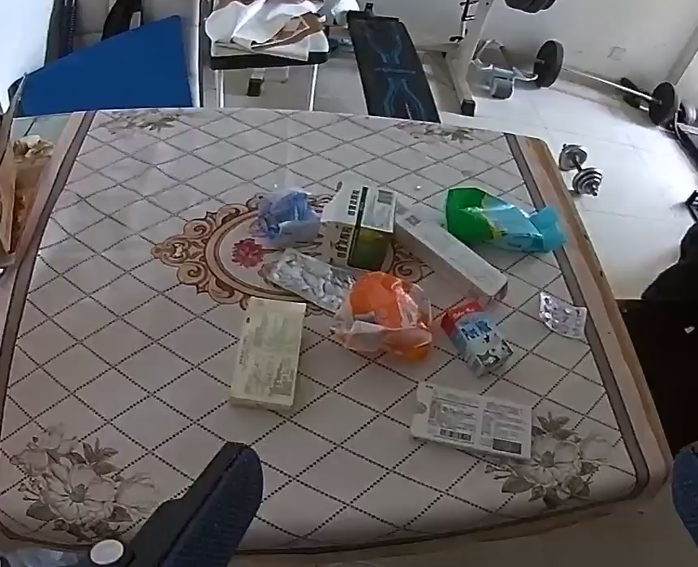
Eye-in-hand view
**Question:** Give me the depth of the spot at (290, 2). Measure in inches.
**Answer:** 64.2

**Question:** Taking depth into account, what's the distance between the spot at (299, 397) and the spot at (290, 2) in inches?
**Answer:** 62.4

**Question:** Based on this photo, what's the distance between the spot at (679, 83) and the spot at (530, 556) in inches?
**Answer:** 119.0

